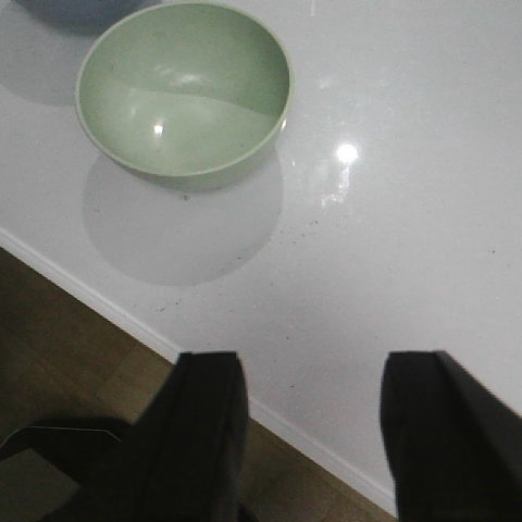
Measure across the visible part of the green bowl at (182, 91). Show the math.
Real span: about 13.1 cm
Edge pixels: (76, 89), (290, 89)
Apparent span = 290 - 76 = 214 px
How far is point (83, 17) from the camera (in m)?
0.407
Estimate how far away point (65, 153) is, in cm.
37.6
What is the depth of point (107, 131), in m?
0.345
